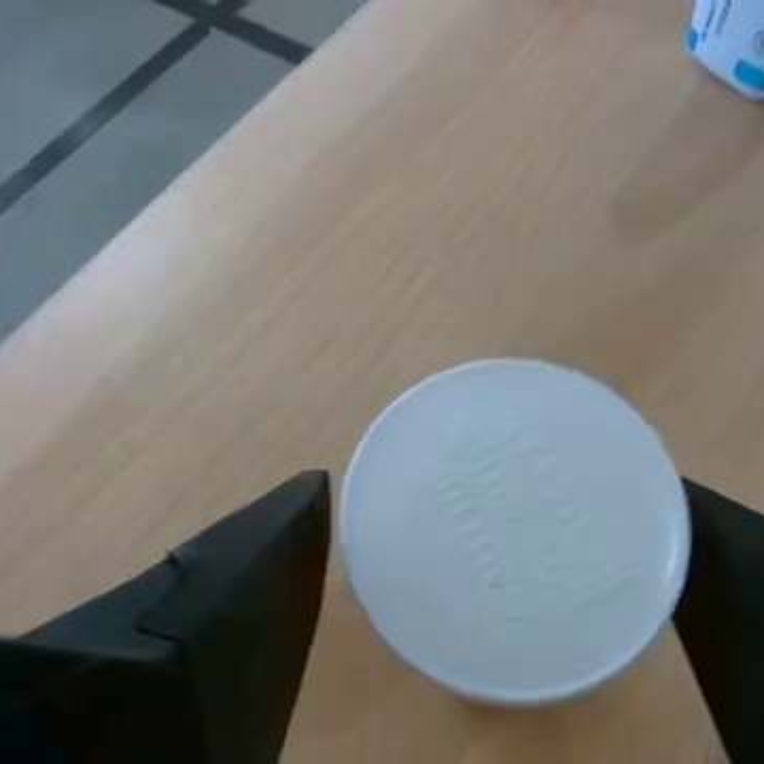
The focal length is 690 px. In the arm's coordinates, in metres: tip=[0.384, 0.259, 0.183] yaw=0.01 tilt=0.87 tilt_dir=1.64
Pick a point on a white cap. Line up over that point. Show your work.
White cap: at (514, 554)
Spot straight below the gripper: (505, 507)
Offset right in the image ≈ 0.001 m
Offset up in the image ≈ -0.014 m
Image right, in the arm's axes = (cos(yaw), sin(yaw)) = (cos(0.01), sin(0.01)) = (1.000, 0.010)
Image up, in the arm's axes = (-sin(yaw), cos(yaw)) = (-0.010, 1.000)
Move = offset right × image right + offset up × image up = 0.001 × (1.000, 0.010) + (-0.014) × (-0.010, 1.000) = (0.001, -0.014) m
New position = tip + move = (0.384, 0.259) + (0.001, -0.014) = (0.385, 0.245) m
Length of the move = √(0.001² + (-0.014)²) = 0.014 m
Already lined up (within 0.02 m)? 0.014 < 0.02, so yes
